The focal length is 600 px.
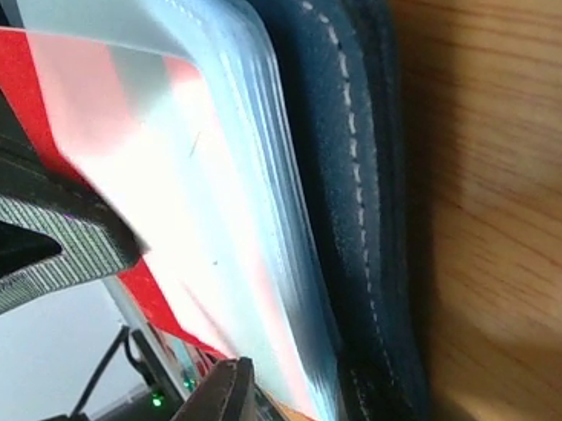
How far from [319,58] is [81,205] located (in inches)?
2.89

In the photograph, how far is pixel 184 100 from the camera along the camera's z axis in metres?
0.080

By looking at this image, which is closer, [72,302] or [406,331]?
[406,331]

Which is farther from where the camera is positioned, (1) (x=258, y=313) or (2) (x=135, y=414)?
(2) (x=135, y=414)

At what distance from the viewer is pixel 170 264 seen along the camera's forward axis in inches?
4.76

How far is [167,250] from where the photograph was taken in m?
0.117

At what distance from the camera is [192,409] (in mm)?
74

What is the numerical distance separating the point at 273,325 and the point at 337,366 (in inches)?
0.57

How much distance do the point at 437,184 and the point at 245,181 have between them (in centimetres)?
2.5

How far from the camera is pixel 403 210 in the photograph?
0.208 ft

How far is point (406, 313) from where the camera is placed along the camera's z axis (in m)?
0.074

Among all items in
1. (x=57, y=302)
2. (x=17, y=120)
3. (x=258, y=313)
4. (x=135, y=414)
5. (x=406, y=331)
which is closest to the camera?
(x=406, y=331)

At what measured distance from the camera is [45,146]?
11.5 cm

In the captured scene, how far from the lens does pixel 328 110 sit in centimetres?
5.9

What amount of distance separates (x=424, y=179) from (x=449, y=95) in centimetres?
1.2

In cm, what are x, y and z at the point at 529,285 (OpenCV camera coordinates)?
(2.3, 0.7, 5.5)

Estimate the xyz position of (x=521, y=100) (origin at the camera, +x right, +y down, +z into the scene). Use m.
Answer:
(0.018, -0.008, 0.045)

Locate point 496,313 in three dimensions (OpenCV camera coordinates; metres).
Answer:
(0.022, 0.010, 0.062)

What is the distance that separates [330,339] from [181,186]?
3.5 centimetres

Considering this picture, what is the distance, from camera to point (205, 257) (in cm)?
10.8

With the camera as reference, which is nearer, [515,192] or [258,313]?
[515,192]

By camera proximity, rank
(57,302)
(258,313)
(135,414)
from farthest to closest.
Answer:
(57,302) > (135,414) > (258,313)

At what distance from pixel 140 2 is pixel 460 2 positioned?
0.047m
